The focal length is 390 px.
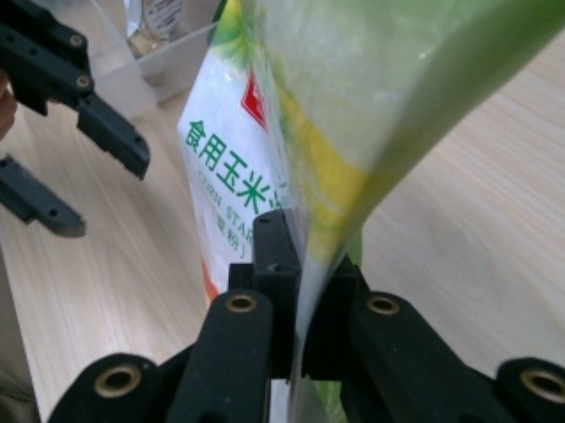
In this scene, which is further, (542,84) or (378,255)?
(542,84)

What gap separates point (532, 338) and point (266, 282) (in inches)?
7.19

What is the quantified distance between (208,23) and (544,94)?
26.7 cm

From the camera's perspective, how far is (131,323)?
222 millimetres

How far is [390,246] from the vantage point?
0.236 m

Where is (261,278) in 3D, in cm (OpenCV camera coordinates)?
(-0.4, 1.4, 7.8)

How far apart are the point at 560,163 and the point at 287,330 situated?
25.5 cm

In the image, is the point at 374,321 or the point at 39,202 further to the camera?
the point at 39,202

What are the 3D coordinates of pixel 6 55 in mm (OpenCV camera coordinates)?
(-125, -71, 163)

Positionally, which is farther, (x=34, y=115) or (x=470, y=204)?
(x=34, y=115)

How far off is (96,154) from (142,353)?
175 mm

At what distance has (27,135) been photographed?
329 millimetres

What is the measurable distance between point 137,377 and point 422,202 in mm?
227

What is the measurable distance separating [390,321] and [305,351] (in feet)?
0.070

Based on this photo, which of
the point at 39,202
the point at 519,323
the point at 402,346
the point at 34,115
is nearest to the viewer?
the point at 402,346

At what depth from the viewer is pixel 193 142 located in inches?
6.65

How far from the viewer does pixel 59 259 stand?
0.828ft

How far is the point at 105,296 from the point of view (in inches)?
9.20

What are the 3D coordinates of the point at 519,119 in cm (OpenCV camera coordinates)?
(16.5, -6.5, 28.3)

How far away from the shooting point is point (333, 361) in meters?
0.080

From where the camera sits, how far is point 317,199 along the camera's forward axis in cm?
7.6

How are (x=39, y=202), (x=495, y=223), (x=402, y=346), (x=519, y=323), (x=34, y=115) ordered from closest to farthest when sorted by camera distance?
(x=402, y=346), (x=39, y=202), (x=519, y=323), (x=495, y=223), (x=34, y=115)

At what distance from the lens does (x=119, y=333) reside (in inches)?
8.61
